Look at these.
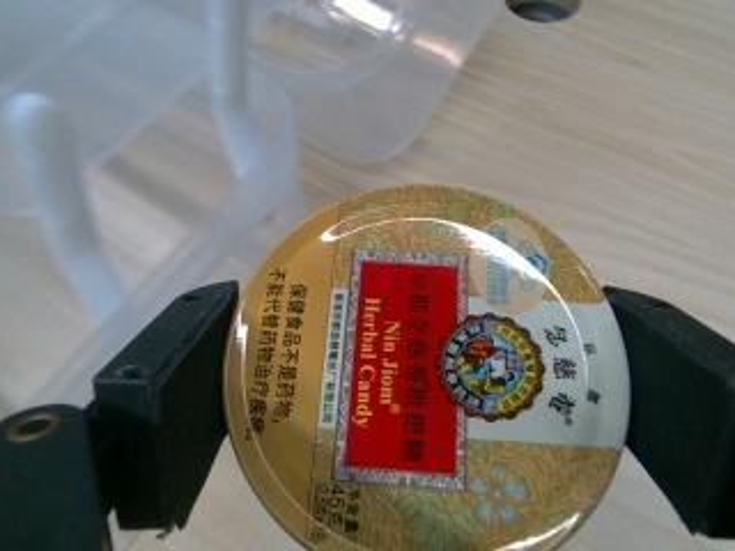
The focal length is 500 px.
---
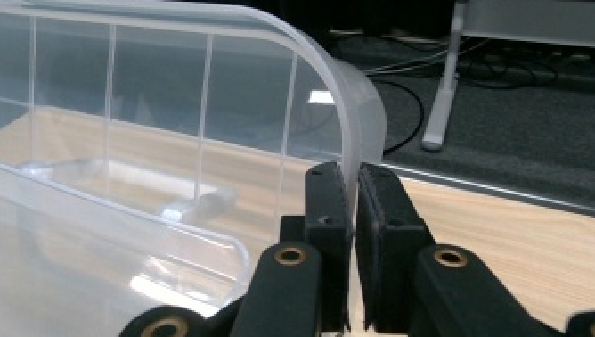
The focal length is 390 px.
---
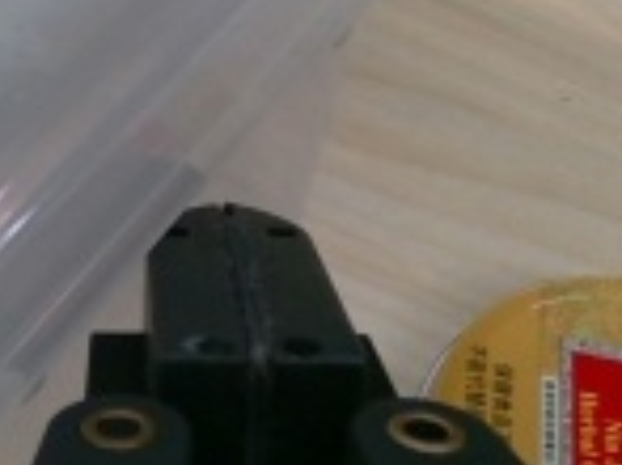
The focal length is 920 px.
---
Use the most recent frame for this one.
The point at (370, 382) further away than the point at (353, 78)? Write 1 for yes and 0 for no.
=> 0
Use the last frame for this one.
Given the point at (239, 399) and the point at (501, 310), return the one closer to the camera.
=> The point at (239, 399).
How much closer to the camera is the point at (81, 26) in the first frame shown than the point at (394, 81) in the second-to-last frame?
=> 53.9 inches.
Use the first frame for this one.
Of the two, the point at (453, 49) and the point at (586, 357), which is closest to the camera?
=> The point at (586, 357).
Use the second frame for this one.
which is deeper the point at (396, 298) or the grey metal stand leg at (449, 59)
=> The grey metal stand leg at (449, 59).
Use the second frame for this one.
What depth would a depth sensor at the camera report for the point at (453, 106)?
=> 61.2 inches.
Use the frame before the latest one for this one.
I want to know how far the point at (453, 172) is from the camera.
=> 51.4 inches.
